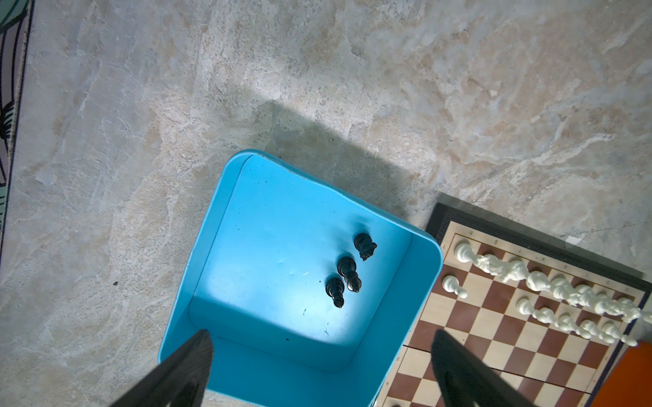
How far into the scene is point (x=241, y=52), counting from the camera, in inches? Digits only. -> 7.7
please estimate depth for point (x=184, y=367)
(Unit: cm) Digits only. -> 7.5
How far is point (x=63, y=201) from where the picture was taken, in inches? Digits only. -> 8.1
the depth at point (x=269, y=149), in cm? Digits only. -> 21.3
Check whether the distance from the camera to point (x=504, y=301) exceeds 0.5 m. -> no
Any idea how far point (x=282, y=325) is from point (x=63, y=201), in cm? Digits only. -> 22.9
